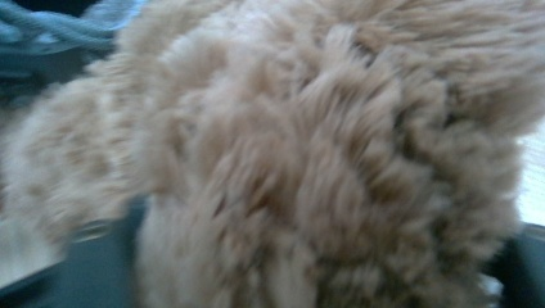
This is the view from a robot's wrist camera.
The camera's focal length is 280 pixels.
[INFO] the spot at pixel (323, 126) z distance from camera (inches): 2.7
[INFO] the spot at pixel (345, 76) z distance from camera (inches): 2.7
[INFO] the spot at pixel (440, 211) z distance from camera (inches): 2.5
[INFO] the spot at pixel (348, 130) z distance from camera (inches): 2.6
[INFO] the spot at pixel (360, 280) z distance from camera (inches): 2.5
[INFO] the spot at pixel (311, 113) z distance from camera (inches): 2.7
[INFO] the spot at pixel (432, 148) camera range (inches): 2.4
